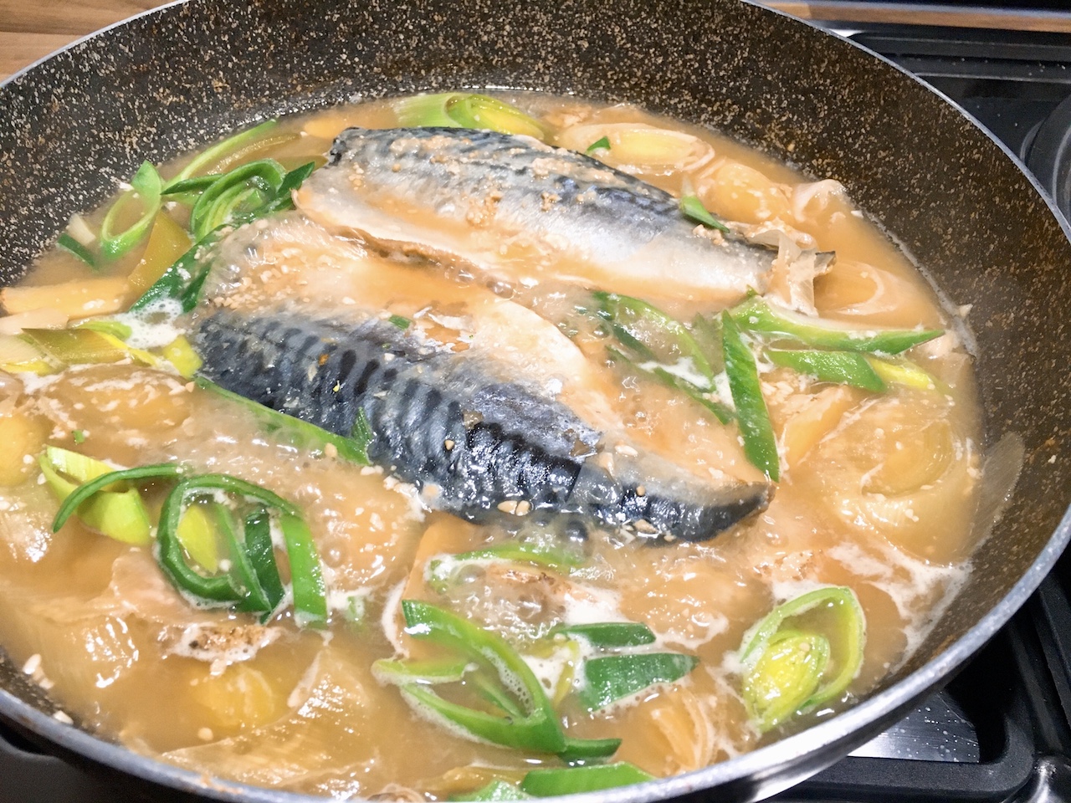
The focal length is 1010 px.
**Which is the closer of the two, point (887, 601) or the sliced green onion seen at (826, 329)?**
point (887, 601)

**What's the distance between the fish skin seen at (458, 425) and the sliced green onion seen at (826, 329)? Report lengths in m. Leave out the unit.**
0.125

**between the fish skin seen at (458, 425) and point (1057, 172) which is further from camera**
point (1057, 172)

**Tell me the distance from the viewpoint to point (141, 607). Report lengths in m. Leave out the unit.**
0.255

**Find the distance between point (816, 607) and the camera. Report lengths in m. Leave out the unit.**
0.264

